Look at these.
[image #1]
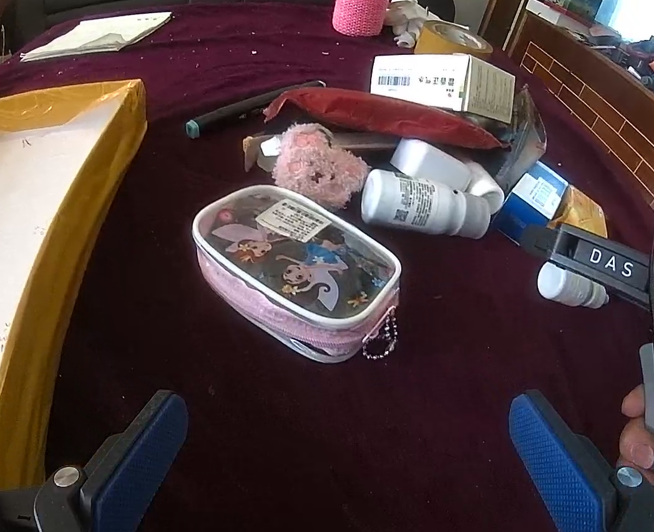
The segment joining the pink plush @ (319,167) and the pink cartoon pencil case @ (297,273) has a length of 7.9 cm.
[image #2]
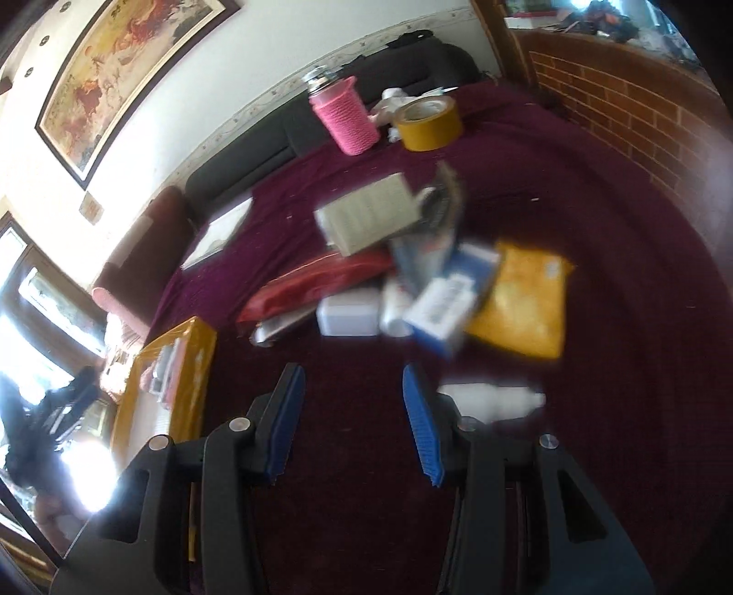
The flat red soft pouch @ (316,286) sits 22.8 cm from the camera.
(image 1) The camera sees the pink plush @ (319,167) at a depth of 21.2 cm.
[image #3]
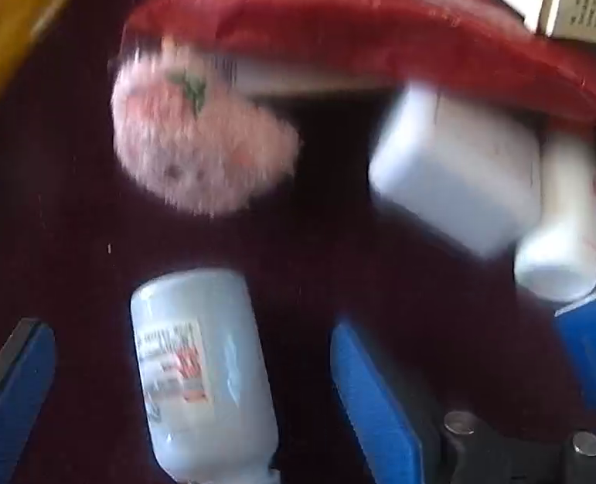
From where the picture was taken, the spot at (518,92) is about 11.2 cm away.
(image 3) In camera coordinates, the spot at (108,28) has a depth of 19.2 cm.
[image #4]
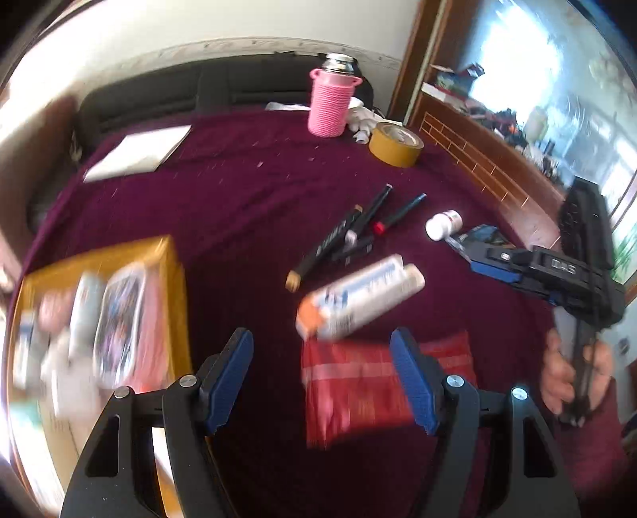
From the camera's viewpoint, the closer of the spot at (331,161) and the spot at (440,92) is the spot at (331,161).
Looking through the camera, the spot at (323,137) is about 44.7 cm away.
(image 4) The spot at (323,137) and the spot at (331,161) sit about 10.7 cm from each other.
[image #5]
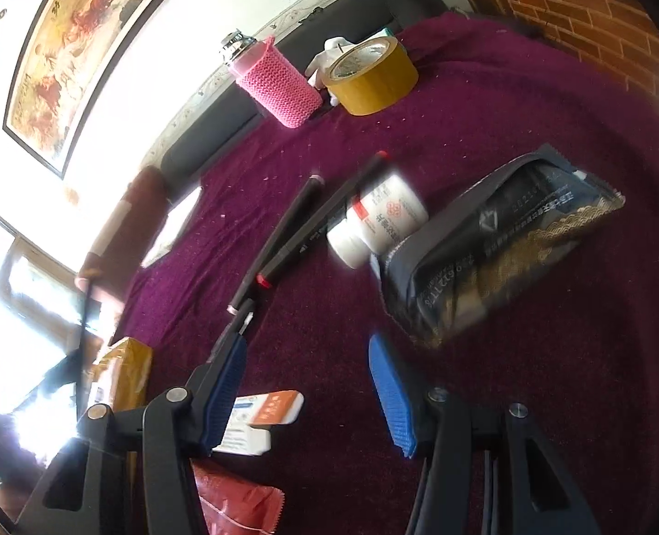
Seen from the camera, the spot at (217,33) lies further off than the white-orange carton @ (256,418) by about 90.0 cm.
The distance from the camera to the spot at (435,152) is 19.0 cm.
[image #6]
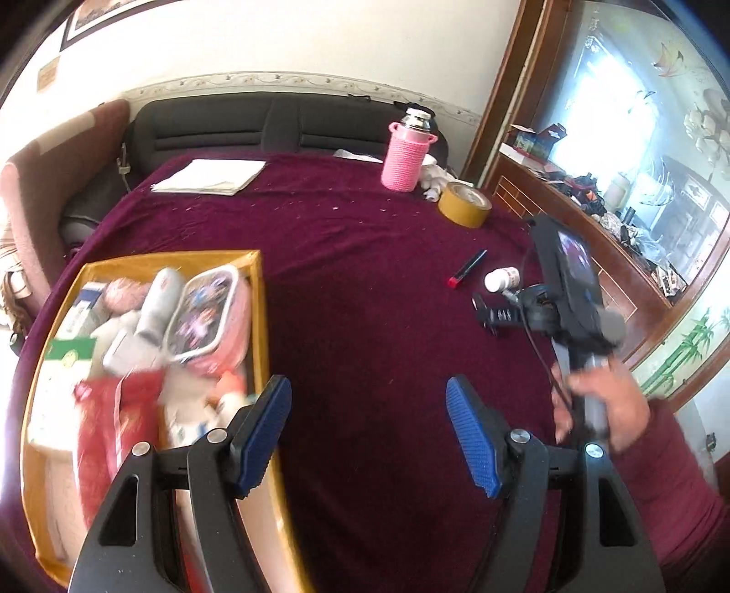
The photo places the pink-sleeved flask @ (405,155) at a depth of 49.5 cm.
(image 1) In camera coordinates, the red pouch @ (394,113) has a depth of 23.2 cm.
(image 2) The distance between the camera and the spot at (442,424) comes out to 7.3 cm.
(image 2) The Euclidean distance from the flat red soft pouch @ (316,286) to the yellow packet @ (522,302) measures 15.6 cm.
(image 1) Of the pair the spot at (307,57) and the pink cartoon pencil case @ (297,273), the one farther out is the spot at (307,57).
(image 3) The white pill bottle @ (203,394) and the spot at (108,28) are 17.6 cm apart.
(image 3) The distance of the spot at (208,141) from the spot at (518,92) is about 8.8 cm.
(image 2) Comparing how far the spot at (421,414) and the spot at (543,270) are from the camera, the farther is the spot at (543,270).
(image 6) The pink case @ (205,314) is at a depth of 20.0 cm.
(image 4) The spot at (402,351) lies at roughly 9.6 cm from the camera.
